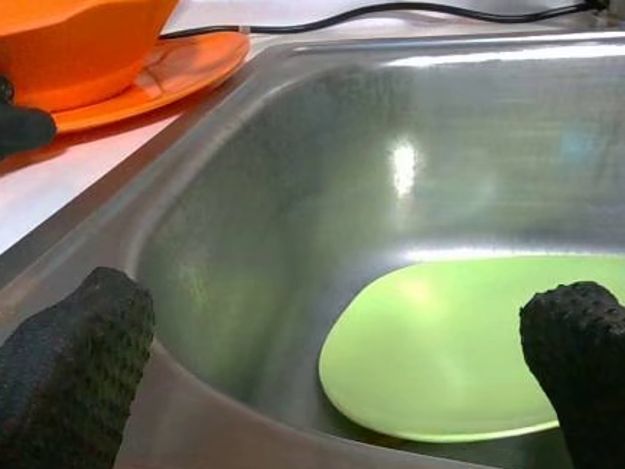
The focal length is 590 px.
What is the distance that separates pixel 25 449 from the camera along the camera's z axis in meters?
0.06

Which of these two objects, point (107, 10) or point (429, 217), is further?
point (429, 217)

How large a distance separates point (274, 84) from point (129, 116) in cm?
10.7

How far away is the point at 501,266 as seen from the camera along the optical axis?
41.8cm

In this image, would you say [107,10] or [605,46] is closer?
[107,10]

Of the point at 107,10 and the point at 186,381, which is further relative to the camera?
the point at 107,10

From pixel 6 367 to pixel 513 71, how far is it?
390 millimetres

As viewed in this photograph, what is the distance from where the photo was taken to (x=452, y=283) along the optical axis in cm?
42.2

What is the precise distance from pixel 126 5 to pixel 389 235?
236mm

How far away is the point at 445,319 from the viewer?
397mm

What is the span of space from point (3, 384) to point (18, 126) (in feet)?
0.74

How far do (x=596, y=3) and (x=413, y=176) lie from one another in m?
0.19

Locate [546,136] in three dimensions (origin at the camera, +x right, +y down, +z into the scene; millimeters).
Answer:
(164, -68, 407)

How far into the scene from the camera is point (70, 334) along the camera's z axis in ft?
0.24

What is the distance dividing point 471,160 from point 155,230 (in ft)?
0.89

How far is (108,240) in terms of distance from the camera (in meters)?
0.20

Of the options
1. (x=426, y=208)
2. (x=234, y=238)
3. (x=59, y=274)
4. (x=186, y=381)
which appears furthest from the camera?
(x=426, y=208)

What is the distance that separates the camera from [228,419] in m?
0.12

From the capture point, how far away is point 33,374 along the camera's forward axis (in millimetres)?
66

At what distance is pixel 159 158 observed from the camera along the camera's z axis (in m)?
0.27

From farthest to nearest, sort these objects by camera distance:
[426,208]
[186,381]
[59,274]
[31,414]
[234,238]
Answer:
[426,208]
[234,238]
[59,274]
[186,381]
[31,414]

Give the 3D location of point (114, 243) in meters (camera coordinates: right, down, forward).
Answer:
(-0.069, 0.003, 0.201)

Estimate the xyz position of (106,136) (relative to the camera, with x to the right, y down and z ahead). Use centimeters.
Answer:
(-10.8, -5.1, 30.3)
